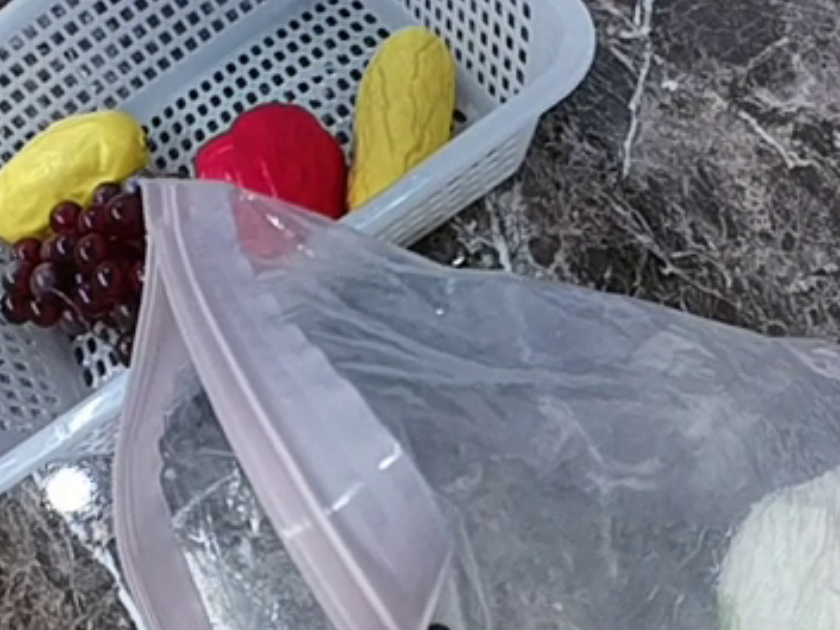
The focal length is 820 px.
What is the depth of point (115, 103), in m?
0.48
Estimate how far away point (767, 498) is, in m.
0.27
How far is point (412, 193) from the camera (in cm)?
30.9
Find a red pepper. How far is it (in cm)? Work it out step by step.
Pixel: (279, 155)
Endpoints: (225, 135), (346, 171)
Size in the image = √((346 - 225)² + (171 - 135)²) = 126 px
True size ≈ 6.0 cm
Depth = focal length · true size / size in the image = 820 · 6.0 / 126 = 39.0 cm
